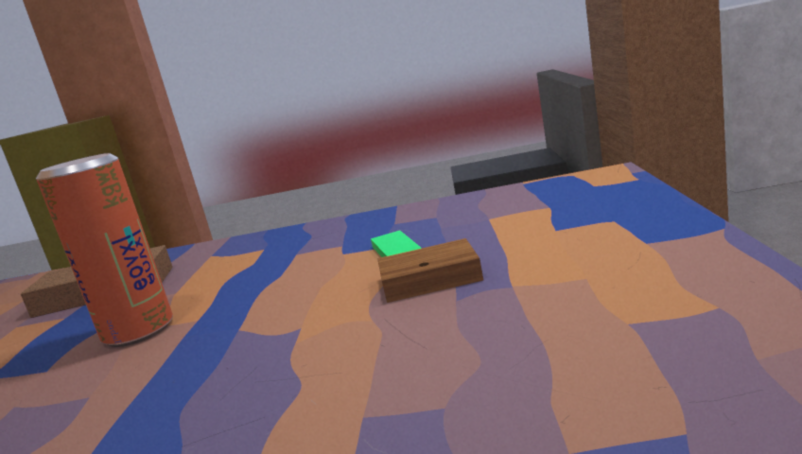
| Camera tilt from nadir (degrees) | 73 |
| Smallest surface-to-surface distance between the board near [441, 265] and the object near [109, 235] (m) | 0.163 |
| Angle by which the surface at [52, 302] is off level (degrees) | 90 |
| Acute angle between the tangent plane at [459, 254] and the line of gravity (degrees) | 90 |
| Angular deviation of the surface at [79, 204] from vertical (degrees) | 0 |
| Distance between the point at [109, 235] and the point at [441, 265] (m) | 0.229 |
